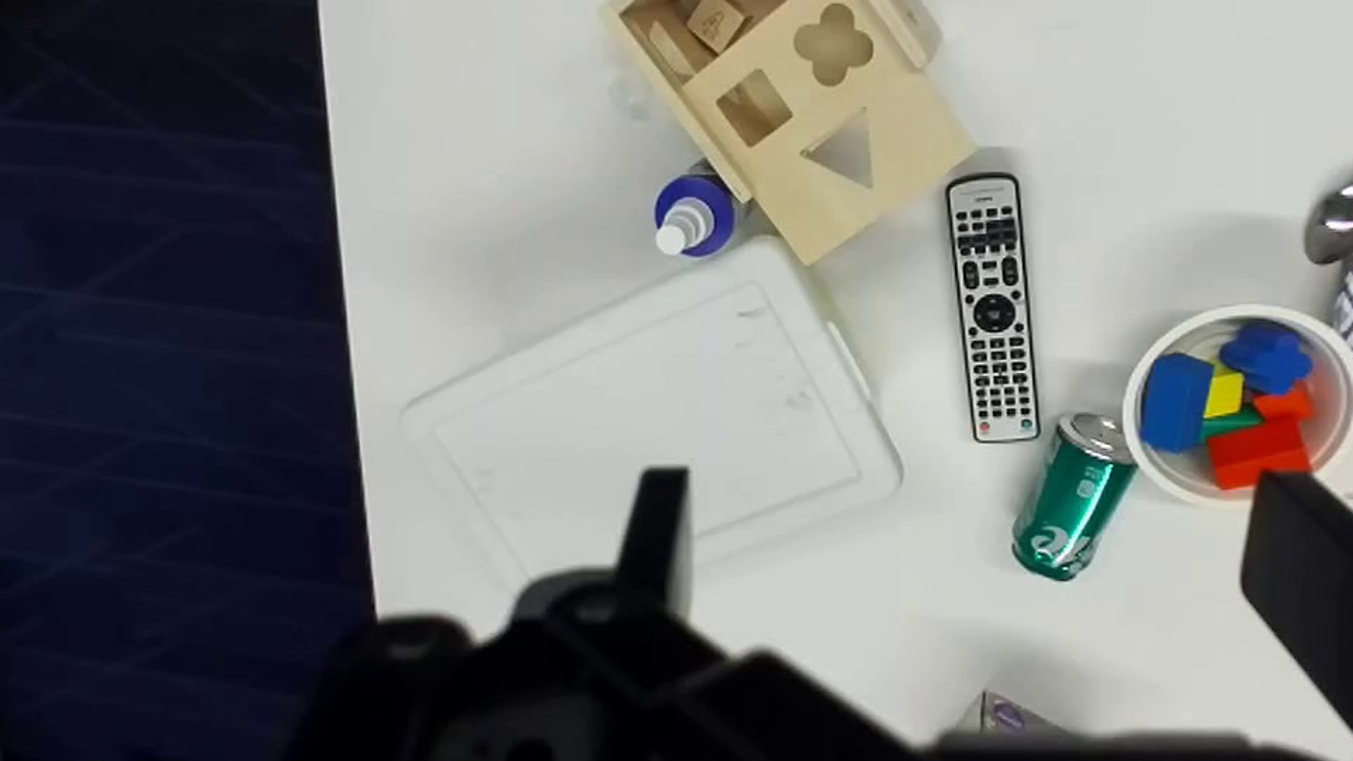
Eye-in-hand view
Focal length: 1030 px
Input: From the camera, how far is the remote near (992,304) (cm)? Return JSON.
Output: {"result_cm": 76.6}
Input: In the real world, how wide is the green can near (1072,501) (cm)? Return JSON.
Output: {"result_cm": 6.0}
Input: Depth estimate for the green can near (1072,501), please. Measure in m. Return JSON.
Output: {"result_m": 0.764}
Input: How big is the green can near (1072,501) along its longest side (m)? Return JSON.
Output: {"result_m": 0.129}
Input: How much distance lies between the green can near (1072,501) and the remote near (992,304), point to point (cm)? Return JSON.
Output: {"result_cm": 15.8}
